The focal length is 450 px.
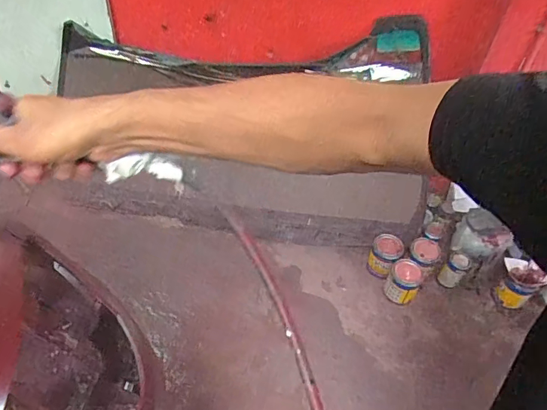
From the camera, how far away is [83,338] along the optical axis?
837 mm

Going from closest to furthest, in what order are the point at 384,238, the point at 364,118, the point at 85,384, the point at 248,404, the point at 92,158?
the point at 364,118 → the point at 92,158 → the point at 85,384 → the point at 248,404 → the point at 384,238

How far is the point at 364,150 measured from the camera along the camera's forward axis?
378mm

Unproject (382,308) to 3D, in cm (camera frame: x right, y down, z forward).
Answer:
(35.2, 33.8, 151.2)

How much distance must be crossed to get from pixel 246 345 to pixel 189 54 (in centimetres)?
103.4

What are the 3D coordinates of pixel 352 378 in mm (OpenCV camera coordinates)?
(234, 518, 1383)

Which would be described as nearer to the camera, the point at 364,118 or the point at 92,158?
the point at 364,118

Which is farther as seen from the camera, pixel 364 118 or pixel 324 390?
pixel 324 390

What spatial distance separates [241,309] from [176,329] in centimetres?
22.4

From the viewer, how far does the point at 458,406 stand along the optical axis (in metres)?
1.329

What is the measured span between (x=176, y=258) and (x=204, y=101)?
1.255 metres

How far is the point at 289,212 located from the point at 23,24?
103.7cm

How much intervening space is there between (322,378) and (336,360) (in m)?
0.073

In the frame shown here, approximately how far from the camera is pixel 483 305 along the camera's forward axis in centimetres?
142.5

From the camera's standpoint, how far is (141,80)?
4.854ft

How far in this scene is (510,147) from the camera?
30.4cm

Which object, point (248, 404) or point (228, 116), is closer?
point (228, 116)

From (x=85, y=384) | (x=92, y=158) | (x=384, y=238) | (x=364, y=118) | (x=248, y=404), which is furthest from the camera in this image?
(x=384, y=238)

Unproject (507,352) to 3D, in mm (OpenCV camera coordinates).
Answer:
(669, 425, 1362)

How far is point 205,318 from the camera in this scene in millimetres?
1470

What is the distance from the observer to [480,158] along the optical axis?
0.312 m

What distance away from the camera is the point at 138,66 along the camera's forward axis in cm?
145.7

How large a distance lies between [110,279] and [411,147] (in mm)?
1345
